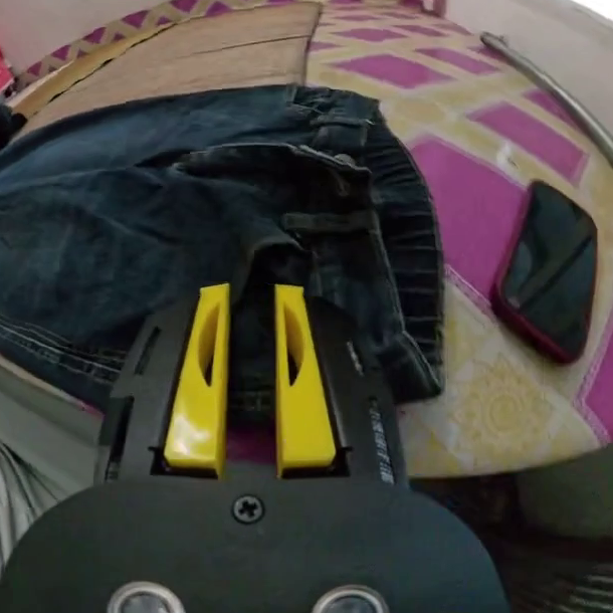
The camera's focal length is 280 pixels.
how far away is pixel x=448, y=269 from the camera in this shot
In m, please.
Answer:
0.214
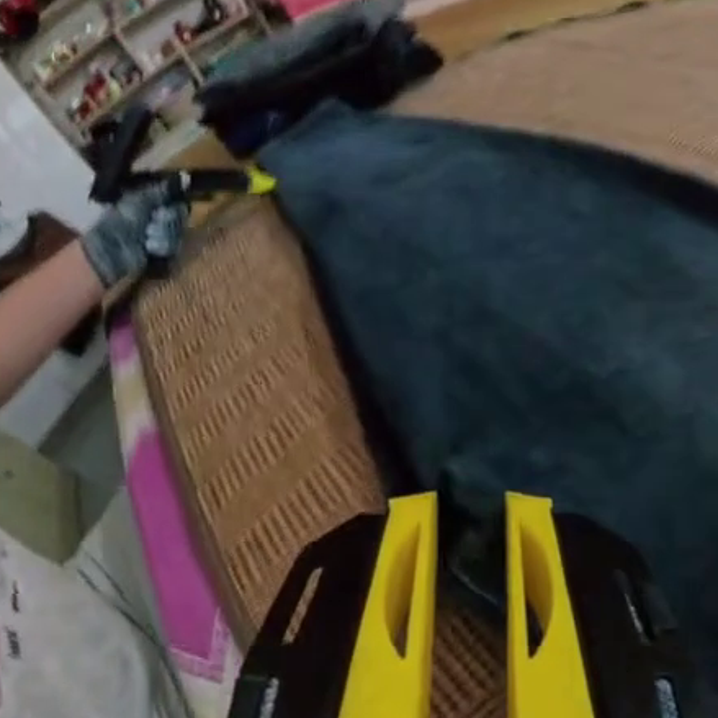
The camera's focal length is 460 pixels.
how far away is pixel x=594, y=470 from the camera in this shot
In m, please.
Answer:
0.170
